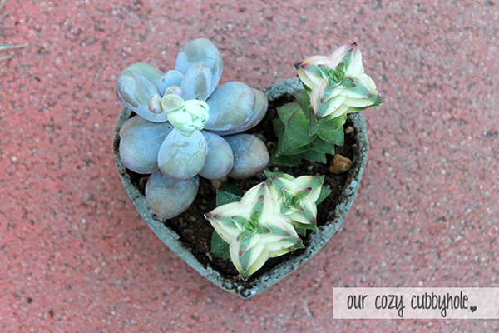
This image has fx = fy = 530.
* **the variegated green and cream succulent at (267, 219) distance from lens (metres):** 0.19
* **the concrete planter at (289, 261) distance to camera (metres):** 0.23
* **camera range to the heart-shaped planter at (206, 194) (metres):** 0.25
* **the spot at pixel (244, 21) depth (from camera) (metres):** 0.29
